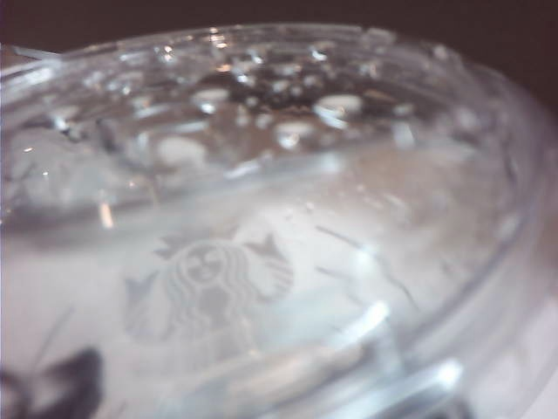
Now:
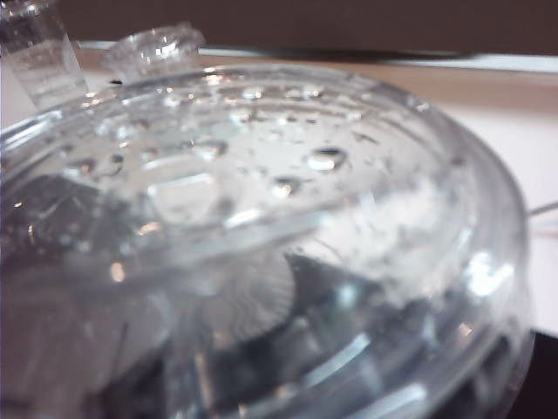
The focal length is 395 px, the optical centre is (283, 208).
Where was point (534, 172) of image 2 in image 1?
out of view
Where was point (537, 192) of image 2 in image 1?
out of view
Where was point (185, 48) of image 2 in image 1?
out of view
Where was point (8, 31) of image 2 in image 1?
out of view
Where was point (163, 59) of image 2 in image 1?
out of view
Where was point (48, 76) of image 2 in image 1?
out of view
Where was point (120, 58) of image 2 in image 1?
out of view
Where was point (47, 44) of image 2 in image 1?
out of view
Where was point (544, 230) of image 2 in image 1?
out of view
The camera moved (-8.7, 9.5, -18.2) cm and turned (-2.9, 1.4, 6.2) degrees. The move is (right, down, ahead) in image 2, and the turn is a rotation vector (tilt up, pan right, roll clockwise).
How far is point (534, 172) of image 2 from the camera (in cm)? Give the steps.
Same point in image 1: out of view, so can't triangulate
Depth ≈ 30.3 cm
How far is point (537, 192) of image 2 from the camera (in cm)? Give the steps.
Same point in image 1: out of view, so can't triangulate
Depth ≈ 28.5 cm
